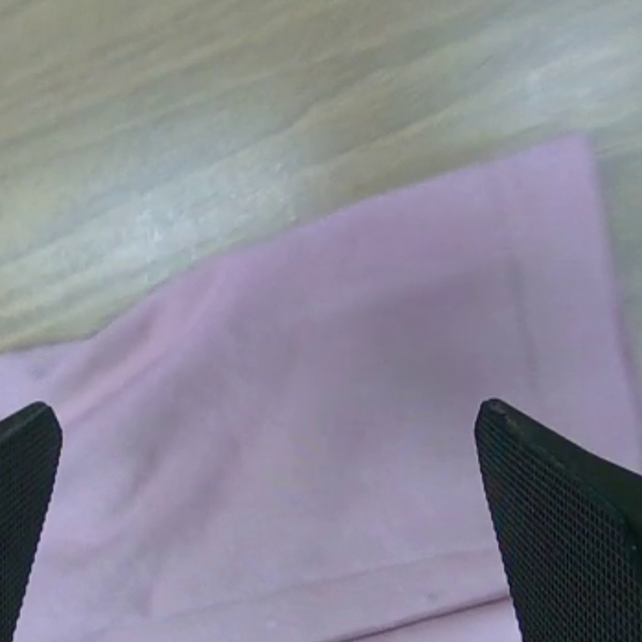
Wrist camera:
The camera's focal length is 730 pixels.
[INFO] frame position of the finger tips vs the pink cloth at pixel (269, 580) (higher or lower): higher
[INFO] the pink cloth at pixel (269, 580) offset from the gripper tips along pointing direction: 11 millimetres
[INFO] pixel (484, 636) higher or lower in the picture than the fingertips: lower
